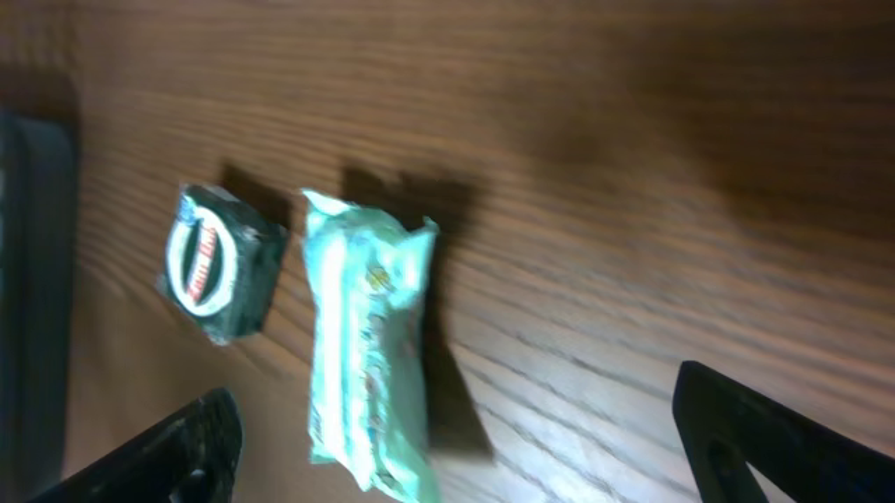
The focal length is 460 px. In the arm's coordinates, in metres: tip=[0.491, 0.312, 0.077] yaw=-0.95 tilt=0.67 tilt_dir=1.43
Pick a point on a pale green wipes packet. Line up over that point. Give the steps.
Pale green wipes packet: at (368, 257)
Where the gripper would land: (553, 348)
Offset right in the image ≈ -0.052 m
Offset up in the image ≈ 0.032 m
Image right, in the arm's axes = (cos(yaw), sin(yaw)) = (cos(-0.95), sin(-0.95)) = (0.582, -0.813)
Image up, in the arm's axes = (-sin(yaw), cos(yaw)) = (0.813, 0.582)
Move = offset right × image right + offset up × image up = -0.052 × (0.582, -0.813) + 0.032 × (0.813, 0.582) = (-0.004, 0.061) m
Target = tip + move = (0.491, 0.312) + (-0.004, 0.061) = (0.487, 0.373) m
Length of the move = √((-0.004)² + 0.061²) = 0.061 m
Lined up already (within 0.02 m)? 0.061 ≥ 0.02, so no
